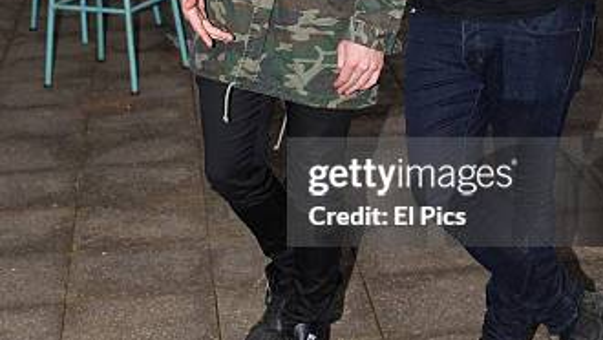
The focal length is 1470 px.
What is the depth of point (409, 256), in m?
4.506
